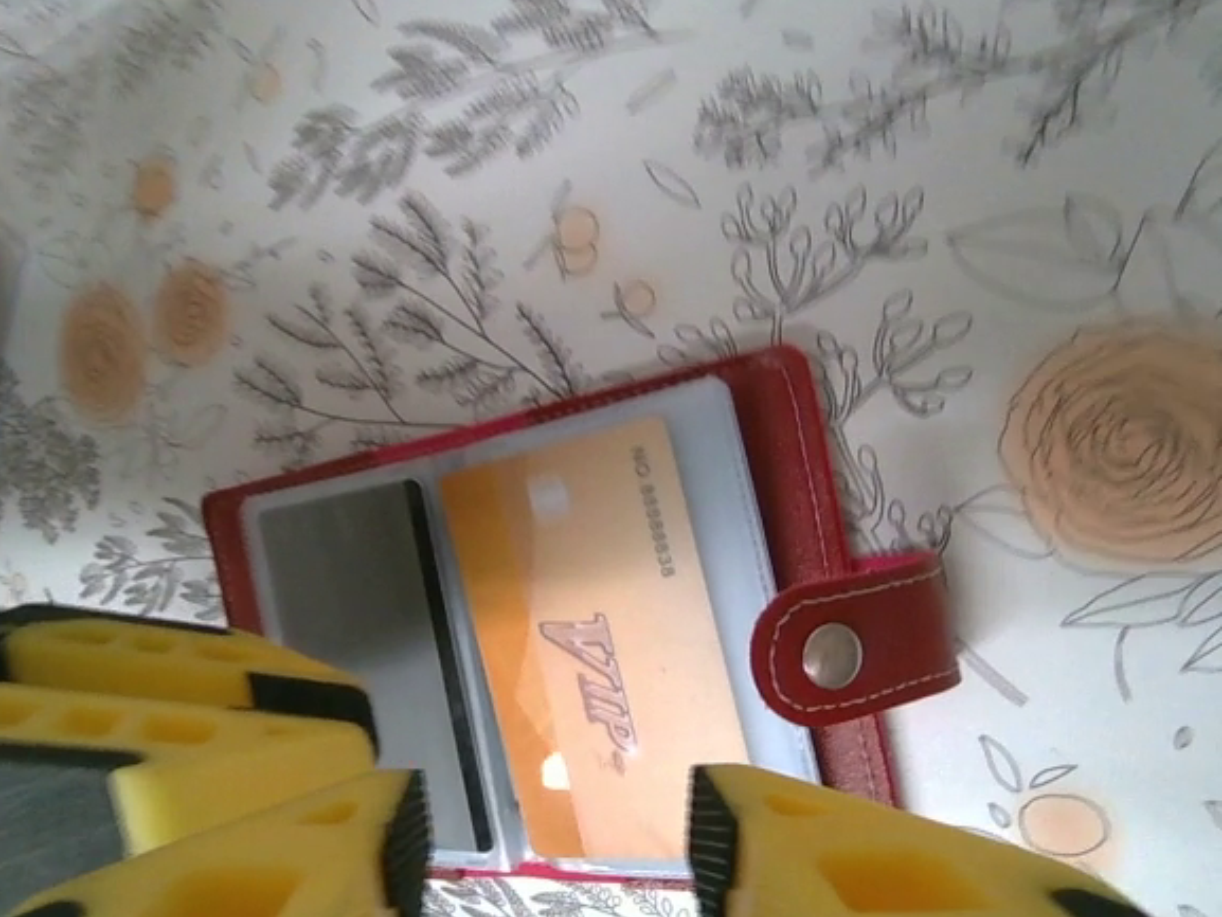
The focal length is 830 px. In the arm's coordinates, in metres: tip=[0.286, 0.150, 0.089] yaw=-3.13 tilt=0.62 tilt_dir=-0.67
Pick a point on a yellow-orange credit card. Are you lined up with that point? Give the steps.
Yellow-orange credit card: pixel (598, 640)
Going straight down, the gripper lands at: (735, 658)
Error right in the picture ≈ -0.027 m
Error up in the picture ≈ 0.000 m
Picture right, in the arm's axes = (cos(yaw), sin(yaw)) = (cos(-3.13), sin(-3.13)) = (-1.000, -0.012)
Picture up, in the arm's axes = (-sin(yaw), cos(yaw)) = (0.012, -1.000)
Move = error right × picture right + error up × picture up = -0.027 × (-1.000, -0.012) + 0.000 × (0.012, -1.000) = (0.027, 0.000) m
Goal = tip + move = (0.286, 0.150) + (0.027, 0.000) = (0.313, 0.150) m
Length of the move = √(0.027² + 0.000²) = 0.027 m
Lined up (within 0.02 m)? 0.027 ≥ 0.02, so no
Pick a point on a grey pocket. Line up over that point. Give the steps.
Grey pocket: pixel (344, 596)
Going straight down, the gripper lands at: (735, 658)
Error right in the picture ≈ -0.095 m
Error up in the picture ≈ 0.004 m
Picture right, in the arm's axes = (cos(yaw), sin(yaw)) = (cos(-3.13), sin(-3.13)) = (-1.000, -0.012)
Picture up, in the arm's axes = (-sin(yaw), cos(yaw)) = (0.012, -1.000)
Move = error right × picture right + error up × picture up = -0.095 × (-1.000, -0.012) + 0.004 × (0.012, -1.000) = (0.095, -0.003) m
Goal = tip + move = (0.286, 0.150) + (0.095, -0.003) = (0.381, 0.147) m
Length of the move = √(0.095² + (-0.003)²) = 0.095 m
Lined up before the move (within 0.02 m)? 0.095 ≥ 0.02, so no
